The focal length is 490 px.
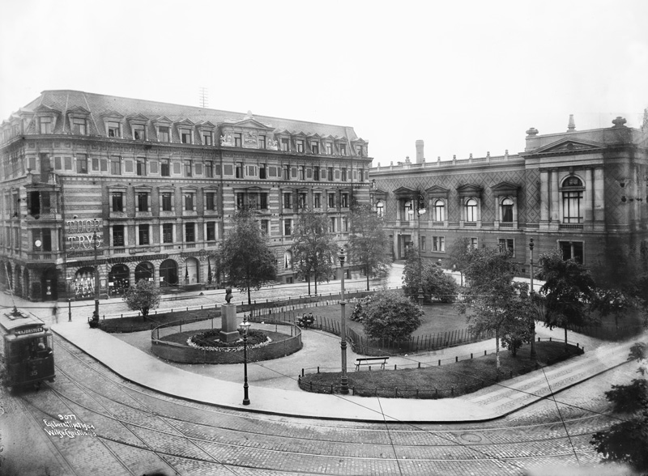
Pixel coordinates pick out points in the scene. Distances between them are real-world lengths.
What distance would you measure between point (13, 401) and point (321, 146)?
34630 mm

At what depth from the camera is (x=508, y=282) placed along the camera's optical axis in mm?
21109

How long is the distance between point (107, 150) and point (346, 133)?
78.2ft

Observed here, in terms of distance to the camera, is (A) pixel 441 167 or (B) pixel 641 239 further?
(A) pixel 441 167

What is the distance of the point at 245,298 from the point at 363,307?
10699 millimetres

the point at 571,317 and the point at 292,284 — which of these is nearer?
the point at 571,317

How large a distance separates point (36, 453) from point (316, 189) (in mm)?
33718

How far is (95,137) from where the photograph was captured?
31.7 meters

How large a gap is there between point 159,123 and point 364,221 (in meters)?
16.9

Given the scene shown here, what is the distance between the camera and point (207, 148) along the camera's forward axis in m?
36.6

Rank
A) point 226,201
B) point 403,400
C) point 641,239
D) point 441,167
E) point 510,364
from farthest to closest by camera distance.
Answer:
point 226,201, point 441,167, point 510,364, point 403,400, point 641,239

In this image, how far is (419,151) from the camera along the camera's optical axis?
3847cm

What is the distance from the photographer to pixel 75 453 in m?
12.7

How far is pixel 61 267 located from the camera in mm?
28016

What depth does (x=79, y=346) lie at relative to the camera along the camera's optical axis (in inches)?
906

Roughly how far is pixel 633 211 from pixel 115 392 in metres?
17.4

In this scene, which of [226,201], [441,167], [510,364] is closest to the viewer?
[510,364]

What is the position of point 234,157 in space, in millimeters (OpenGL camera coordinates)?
(-7066, 6363, -38375)

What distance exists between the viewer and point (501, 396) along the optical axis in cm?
1764

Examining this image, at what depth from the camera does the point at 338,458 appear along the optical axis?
12.6m

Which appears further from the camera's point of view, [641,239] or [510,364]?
[510,364]

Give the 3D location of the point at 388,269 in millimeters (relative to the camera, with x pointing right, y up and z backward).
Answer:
(5067, -2518, -38250)

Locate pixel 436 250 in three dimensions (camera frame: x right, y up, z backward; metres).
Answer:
(7.41, -0.83, -32.09)
